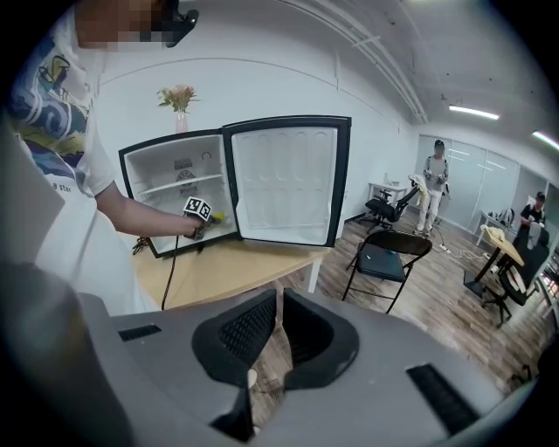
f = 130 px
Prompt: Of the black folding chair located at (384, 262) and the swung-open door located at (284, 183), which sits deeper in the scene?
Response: The black folding chair is the farther one.

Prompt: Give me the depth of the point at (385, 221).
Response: That's 2.104 m.

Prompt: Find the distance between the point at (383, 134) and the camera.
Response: Close to 1.880 m.

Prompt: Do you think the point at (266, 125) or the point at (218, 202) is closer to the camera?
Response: the point at (266, 125)

